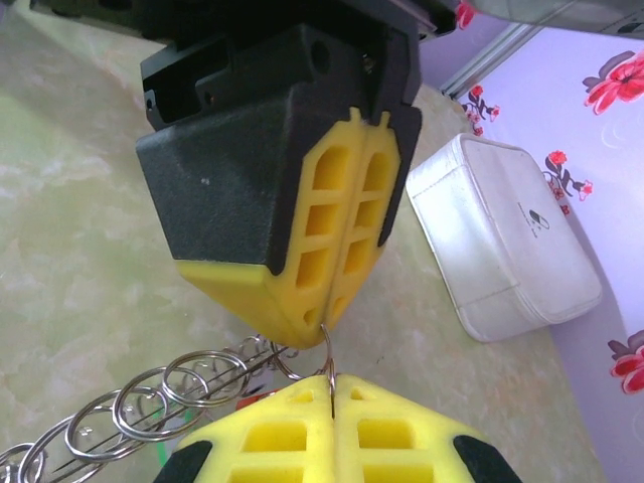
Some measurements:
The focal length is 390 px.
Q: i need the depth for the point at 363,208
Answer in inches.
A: 4.2 inches
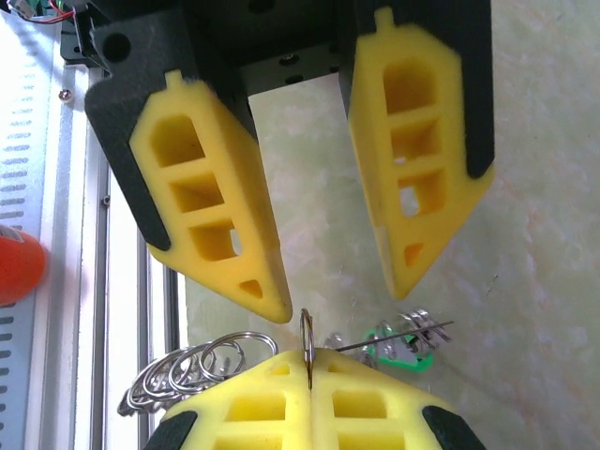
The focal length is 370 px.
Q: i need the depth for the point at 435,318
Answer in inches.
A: 10.2 inches
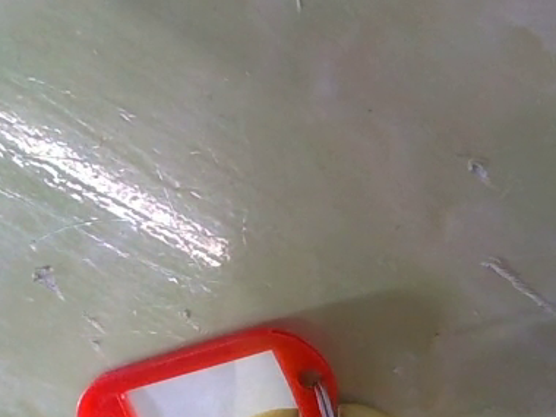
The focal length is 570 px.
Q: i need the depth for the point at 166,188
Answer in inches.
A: 3.6 inches
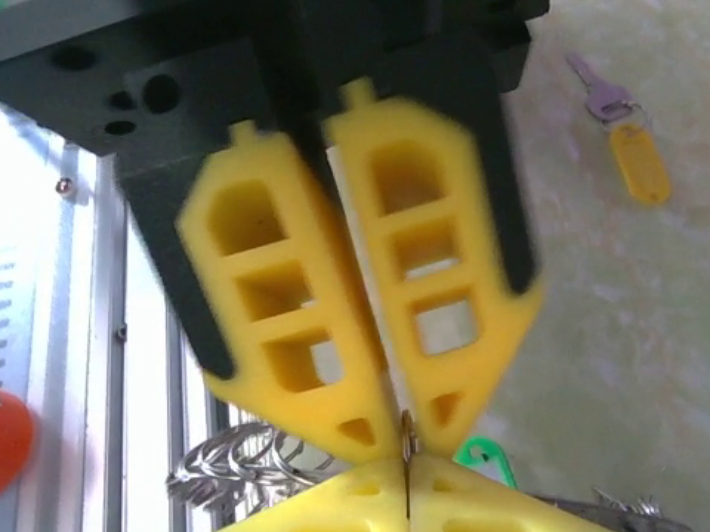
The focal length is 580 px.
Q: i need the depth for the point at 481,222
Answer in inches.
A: 3.3 inches
